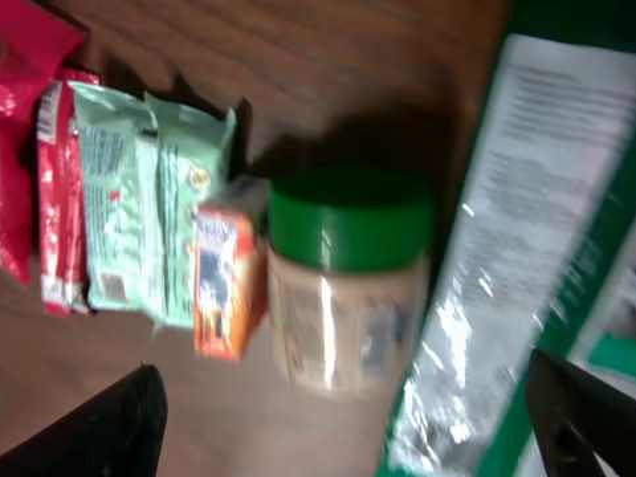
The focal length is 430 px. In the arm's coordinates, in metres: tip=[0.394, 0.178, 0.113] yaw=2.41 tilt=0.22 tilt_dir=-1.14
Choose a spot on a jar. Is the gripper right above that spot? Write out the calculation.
Jar: pixel (351, 213)
Spot straight below the gripper: (370, 277)
Error right in the picture ≈ -0.007 m
Error up in the picture ≈ 0.023 m
Picture right, in the arm's axes = (cos(yaw), sin(yaw)) = (cos(2.41), sin(2.41)) = (-0.744, 0.668)
Picture up, in the arm's axes = (-sin(yaw), cos(yaw)) = (-0.668, -0.744)
Move = error right × picture right + error up × picture up = -0.007 × (-0.744, 0.668) + 0.023 × (-0.668, -0.744) = (-0.010, -0.022) m
Goal = tip + move = (0.394, 0.178) + (-0.010, -0.022) = (0.384, 0.156) m
Distance to move = √((-0.010)² + (-0.022)²) = 0.024 m
Lined up (within 0.02 m)? 0.024 ≥ 0.02, so no
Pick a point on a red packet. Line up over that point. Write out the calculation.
Red packet: pixel (60, 163)
Spot straight below the gripper: (370, 277)
Error right in the picture ≈ -0.176 m
Error up in the picture ≈ 0.025 m
Picture right, in the arm's axes = (cos(yaw), sin(yaw)) = (cos(2.41), sin(2.41)) = (-0.744, 0.668)
Picture up, in the arm's axes = (-sin(yaw), cos(yaw)) = (-0.668, -0.744)
Move = error right × picture right + error up × picture up = -0.176 × (-0.744, 0.668) + 0.025 × (-0.668, -0.744) = (0.114, -0.136) m
Goal = tip + move = (0.394, 0.178) + (0.114, -0.136) = (0.508, 0.042) m
Distance to move = √(0.114² + (-0.136)²) = 0.177 m
Lined up before the move (within 0.02 m)? 0.177 ≥ 0.02, so no
